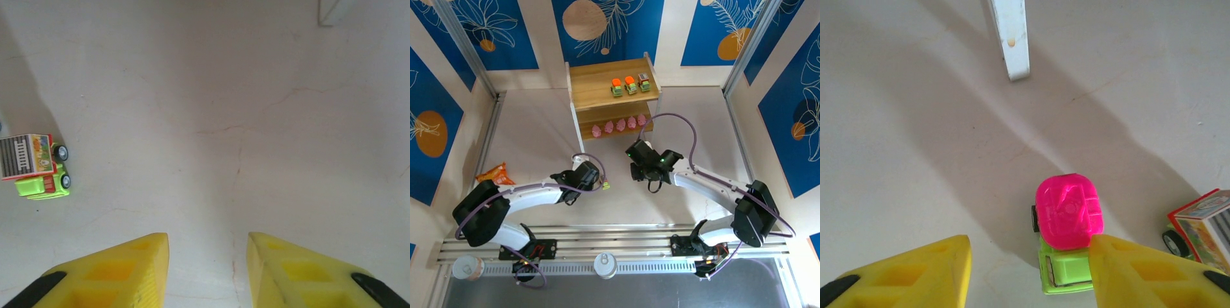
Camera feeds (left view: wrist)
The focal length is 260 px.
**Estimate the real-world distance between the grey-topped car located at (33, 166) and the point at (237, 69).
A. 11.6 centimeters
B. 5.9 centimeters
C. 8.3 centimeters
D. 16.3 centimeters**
D

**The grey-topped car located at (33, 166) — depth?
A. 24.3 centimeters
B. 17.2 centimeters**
B

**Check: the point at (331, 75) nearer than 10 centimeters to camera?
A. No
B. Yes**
A

